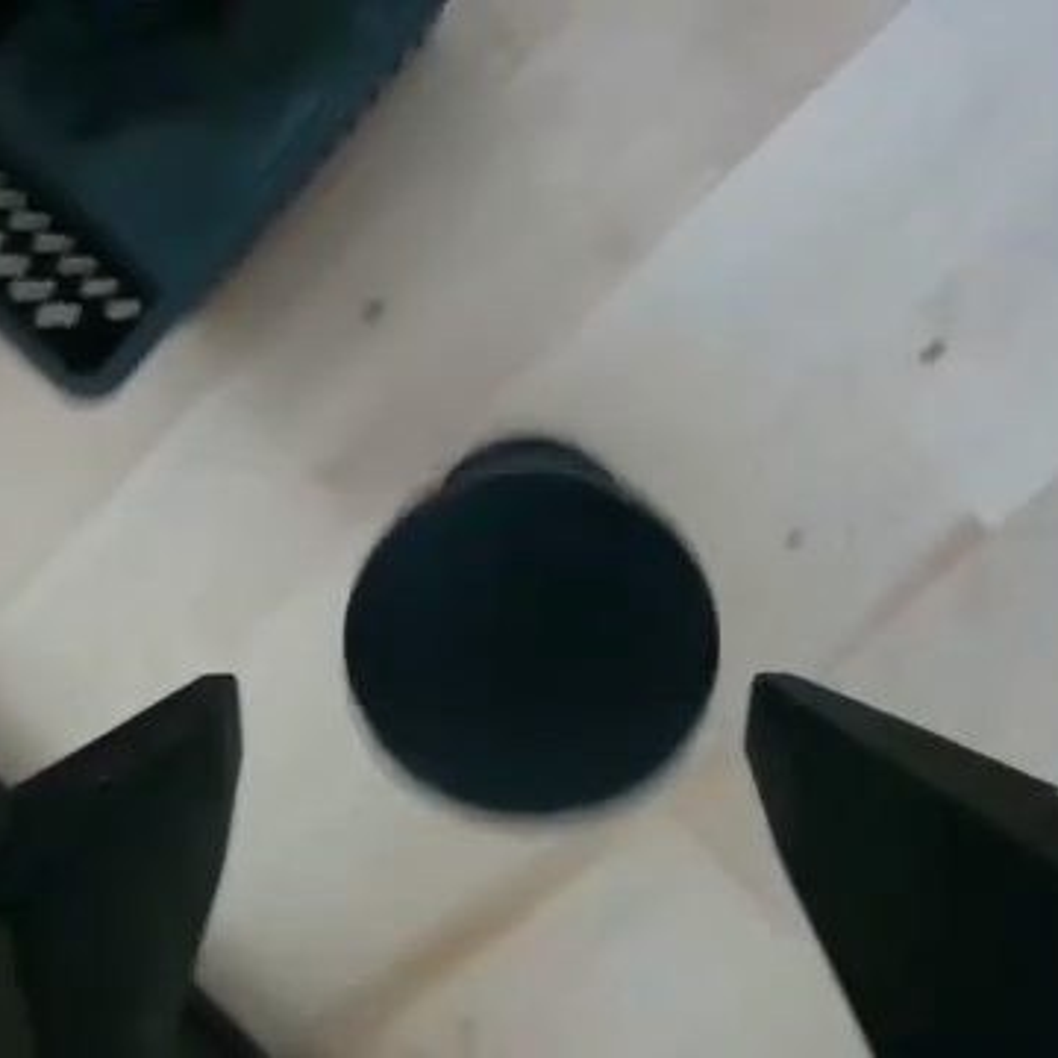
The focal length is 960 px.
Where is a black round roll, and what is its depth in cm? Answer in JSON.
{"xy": [533, 624], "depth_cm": 10.7}
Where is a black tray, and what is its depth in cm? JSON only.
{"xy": [42, 148], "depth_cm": 20.6}
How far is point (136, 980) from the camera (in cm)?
7.7
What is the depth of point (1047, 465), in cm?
19.0
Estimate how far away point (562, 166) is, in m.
0.19
